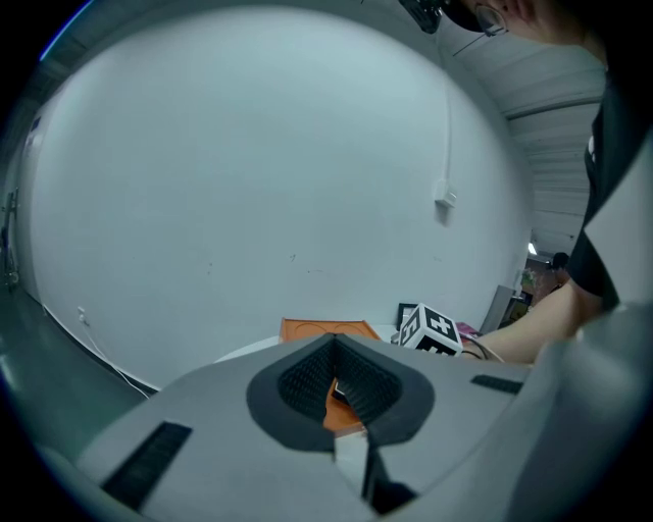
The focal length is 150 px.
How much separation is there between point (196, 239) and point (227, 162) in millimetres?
239

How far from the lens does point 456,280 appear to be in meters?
0.653

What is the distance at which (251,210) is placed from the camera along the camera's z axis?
1.296 ft

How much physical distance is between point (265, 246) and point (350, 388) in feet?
1.356

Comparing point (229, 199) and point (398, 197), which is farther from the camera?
point (398, 197)

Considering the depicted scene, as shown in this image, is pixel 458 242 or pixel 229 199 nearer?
pixel 229 199

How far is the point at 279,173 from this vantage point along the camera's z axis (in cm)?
38.9

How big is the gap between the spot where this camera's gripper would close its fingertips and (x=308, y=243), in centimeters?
36.4

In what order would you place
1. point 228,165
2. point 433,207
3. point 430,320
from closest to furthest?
point 430,320 → point 228,165 → point 433,207

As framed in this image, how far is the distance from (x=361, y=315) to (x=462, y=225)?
2.091ft

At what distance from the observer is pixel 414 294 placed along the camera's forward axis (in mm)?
593

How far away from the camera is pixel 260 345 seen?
1.176 feet

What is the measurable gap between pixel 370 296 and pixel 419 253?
0.260 metres

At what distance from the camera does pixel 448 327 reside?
169 mm

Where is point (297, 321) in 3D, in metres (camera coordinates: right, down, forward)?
(-0.079, 0.159, 0.378)

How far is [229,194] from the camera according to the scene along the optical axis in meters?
0.370

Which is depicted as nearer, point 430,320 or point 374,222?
point 430,320

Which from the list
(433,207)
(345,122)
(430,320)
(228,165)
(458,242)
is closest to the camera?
(430,320)

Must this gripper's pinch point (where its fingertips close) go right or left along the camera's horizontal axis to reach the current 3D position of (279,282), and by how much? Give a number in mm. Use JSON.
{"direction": "left", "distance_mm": 158}

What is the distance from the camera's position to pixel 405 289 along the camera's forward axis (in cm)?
57.4

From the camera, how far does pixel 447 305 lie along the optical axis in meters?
0.675

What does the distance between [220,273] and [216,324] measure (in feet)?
0.621

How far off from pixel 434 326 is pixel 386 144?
1.816 ft

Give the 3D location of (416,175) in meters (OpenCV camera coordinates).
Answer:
(0.327, -0.313, 0.481)

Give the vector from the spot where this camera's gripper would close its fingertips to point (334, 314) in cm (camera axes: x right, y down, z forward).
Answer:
(1.3, 13.7, 41.4)

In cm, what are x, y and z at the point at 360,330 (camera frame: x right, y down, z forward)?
(9.0, 19.5, 40.0)

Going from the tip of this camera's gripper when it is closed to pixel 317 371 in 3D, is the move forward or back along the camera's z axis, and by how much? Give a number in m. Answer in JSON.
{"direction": "back", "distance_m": 0.029}
